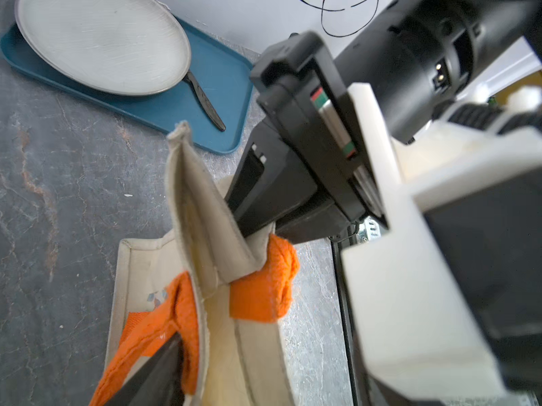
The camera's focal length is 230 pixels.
The distance between the lens and the spot at pixel (x=47, y=80) is 28.8 centimetres.
Measured from the camera, the spot at pixel (x=181, y=345) is 8.3 centimetres away.
A straight line from the spot at pixel (x=172, y=299) to the spot at pixel (x=62, y=159) would be 29.9 centimetres long.
Looking through the camera, the spot at pixel (x=429, y=58) is about 9.7 centimetres away.
Comparing the spot at pixel (x=359, y=58) with the spot at pixel (x=62, y=159), the nearer to the camera is the spot at pixel (x=359, y=58).
The camera sees the spot at pixel (x=172, y=299) at a depth of 8.7 centimetres.
